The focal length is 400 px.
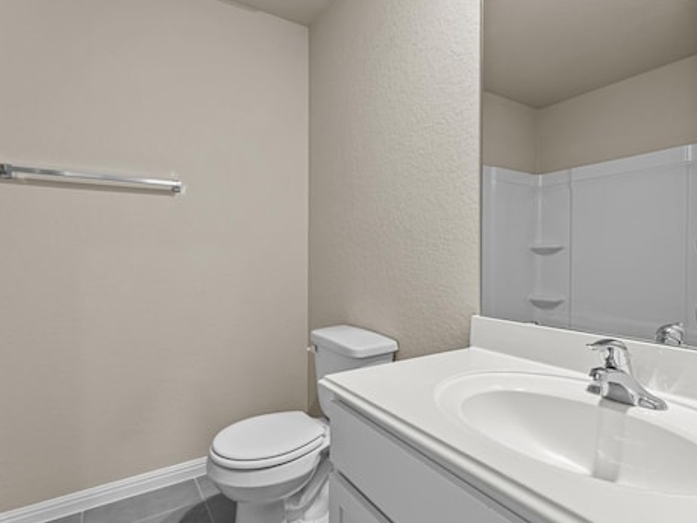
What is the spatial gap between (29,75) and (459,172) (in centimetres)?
163

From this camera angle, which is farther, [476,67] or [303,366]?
[303,366]

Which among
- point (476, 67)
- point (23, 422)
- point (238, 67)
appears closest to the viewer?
point (476, 67)

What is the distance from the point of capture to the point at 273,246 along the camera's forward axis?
6.77 feet

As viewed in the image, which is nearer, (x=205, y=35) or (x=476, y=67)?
(x=476, y=67)

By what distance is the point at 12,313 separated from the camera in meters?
1.60

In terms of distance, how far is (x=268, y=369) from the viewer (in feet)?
6.75

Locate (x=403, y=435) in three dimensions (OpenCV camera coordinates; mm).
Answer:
(88, 268, 602)

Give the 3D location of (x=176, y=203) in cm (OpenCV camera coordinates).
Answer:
(-75, -26, 185)

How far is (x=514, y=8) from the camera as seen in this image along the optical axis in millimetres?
1029

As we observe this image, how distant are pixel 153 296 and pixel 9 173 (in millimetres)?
646

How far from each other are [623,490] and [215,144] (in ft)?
6.34

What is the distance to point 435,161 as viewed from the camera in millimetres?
1268

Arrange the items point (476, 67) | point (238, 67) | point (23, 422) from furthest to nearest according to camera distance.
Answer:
point (238, 67), point (23, 422), point (476, 67)

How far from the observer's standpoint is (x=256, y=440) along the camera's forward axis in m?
1.39

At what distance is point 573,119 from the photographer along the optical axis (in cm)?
90

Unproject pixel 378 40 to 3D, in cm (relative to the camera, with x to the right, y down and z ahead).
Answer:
(13, -87, 156)

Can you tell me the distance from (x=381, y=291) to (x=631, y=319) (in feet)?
2.93

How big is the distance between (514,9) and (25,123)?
174 cm

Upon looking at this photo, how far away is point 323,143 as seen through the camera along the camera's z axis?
1985mm

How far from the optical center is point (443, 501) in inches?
21.1

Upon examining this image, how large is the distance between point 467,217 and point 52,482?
1.86 m

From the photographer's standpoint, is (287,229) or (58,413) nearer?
(58,413)
